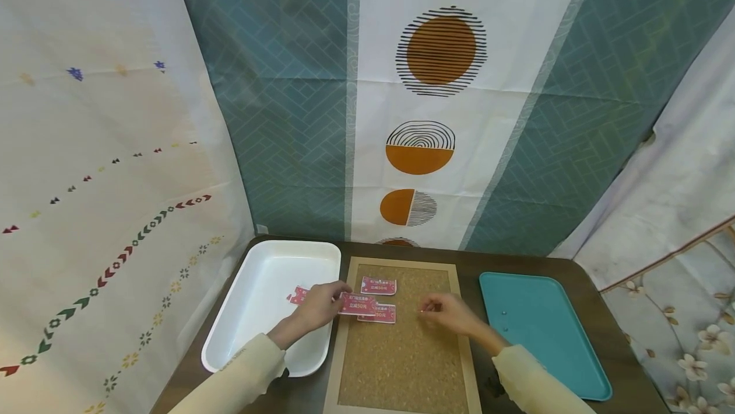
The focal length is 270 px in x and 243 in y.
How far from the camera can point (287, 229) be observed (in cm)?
85.1

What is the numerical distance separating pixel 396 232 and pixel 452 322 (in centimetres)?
32.6

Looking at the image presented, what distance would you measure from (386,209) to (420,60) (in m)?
0.394

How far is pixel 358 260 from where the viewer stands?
0.778 metres

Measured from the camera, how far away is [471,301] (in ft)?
2.273

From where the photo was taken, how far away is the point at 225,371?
0.401 meters

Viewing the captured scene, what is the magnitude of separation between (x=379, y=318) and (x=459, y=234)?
1.118ft

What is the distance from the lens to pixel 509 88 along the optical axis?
519 millimetres

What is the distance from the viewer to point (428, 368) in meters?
0.572

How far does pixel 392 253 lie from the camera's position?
2.860 feet

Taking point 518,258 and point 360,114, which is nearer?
point 360,114

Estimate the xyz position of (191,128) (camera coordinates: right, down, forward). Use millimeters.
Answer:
(-336, -165, 530)

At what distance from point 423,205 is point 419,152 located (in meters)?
0.173

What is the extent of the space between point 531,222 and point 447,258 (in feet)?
0.824

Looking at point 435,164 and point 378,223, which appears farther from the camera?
point 378,223

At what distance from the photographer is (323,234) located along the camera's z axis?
855mm

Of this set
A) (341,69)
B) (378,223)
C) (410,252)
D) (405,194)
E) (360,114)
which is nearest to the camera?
(341,69)

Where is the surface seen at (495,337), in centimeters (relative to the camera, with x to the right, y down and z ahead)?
(23.7, 26.6, 50.3)

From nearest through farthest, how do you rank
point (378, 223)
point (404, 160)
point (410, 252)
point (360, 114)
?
point (360, 114)
point (404, 160)
point (378, 223)
point (410, 252)

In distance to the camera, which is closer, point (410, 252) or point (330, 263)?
point (330, 263)

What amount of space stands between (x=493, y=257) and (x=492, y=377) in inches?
16.17

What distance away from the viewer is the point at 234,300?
0.641 metres

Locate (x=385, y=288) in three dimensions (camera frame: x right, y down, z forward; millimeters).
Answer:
(47, 235, 713)
